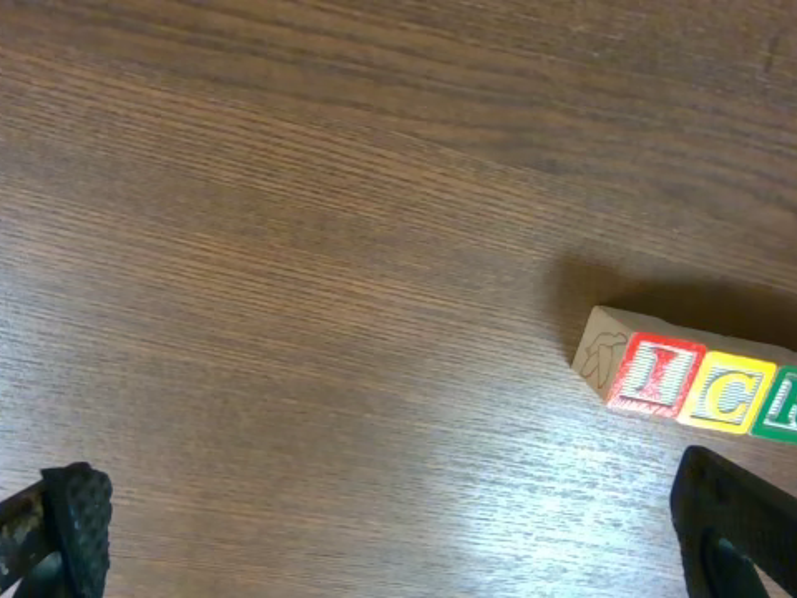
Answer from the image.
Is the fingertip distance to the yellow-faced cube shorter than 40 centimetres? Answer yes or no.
Yes.
